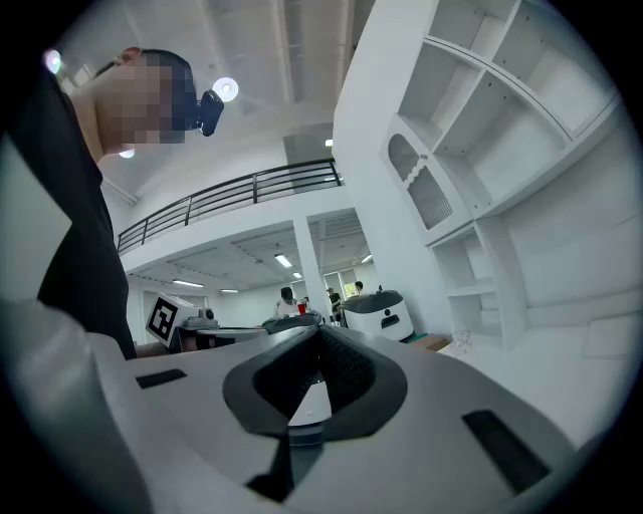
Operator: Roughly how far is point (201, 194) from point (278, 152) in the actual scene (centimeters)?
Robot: 198.4
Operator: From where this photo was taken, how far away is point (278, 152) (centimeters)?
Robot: 304.4
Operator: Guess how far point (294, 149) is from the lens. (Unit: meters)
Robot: 3.266
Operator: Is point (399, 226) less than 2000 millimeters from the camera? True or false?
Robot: true
